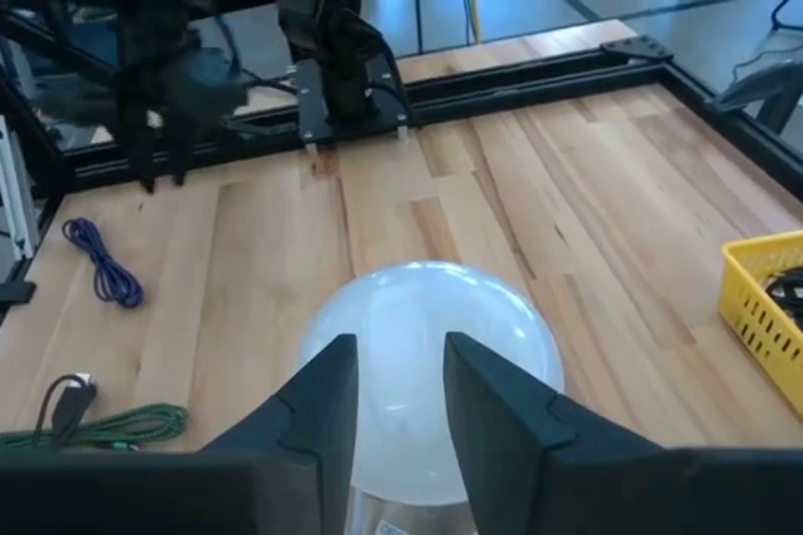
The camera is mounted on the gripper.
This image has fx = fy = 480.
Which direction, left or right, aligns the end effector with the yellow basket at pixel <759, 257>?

right

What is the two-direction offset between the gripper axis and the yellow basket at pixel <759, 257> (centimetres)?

right: 25.9, down: 4.9

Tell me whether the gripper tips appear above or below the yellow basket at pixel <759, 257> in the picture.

below

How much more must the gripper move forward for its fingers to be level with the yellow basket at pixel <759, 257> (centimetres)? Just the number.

20.8

